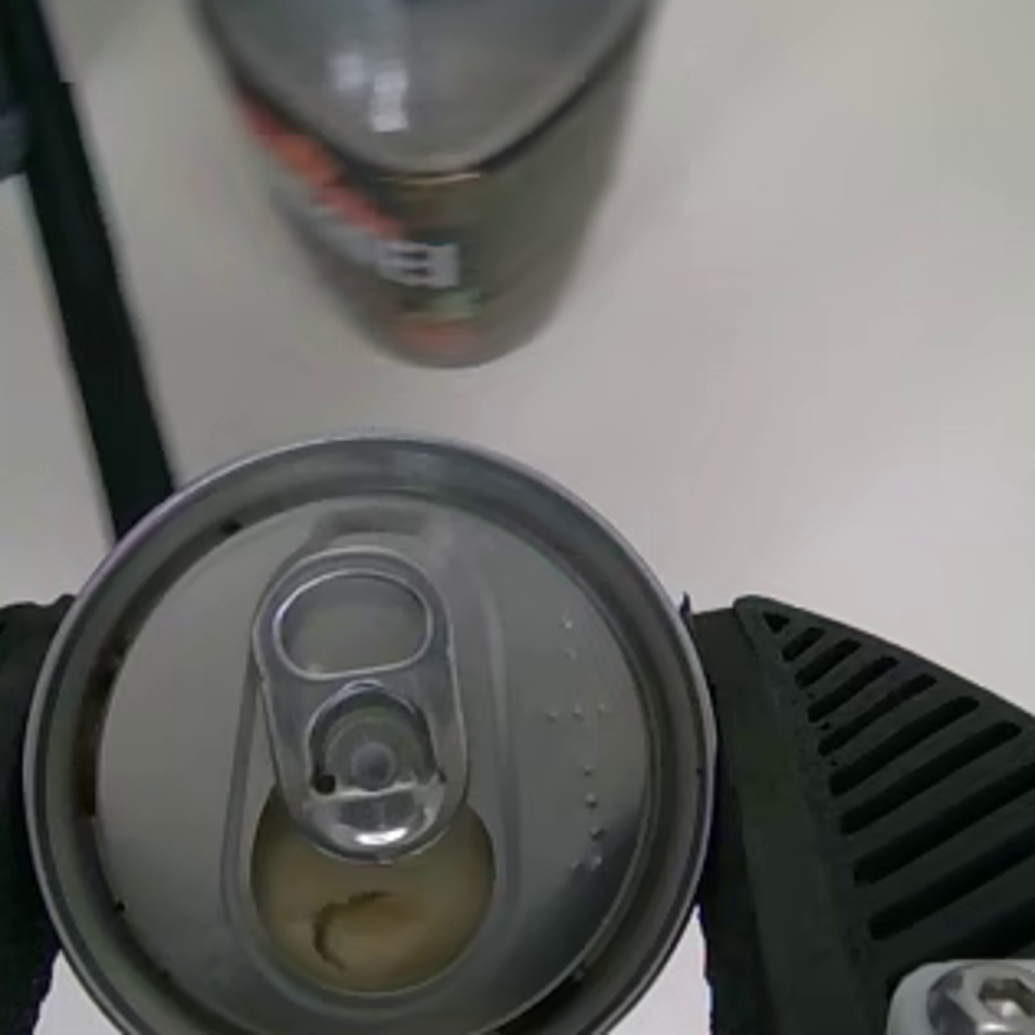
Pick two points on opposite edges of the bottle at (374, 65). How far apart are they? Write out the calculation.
Physical size: about 6.5 cm
Edges: (221, 65), (635, 65)
Apparent size = 635 - 221 = 414 px
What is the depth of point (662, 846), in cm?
9.7
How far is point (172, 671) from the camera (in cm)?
9.9
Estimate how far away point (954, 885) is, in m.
0.080
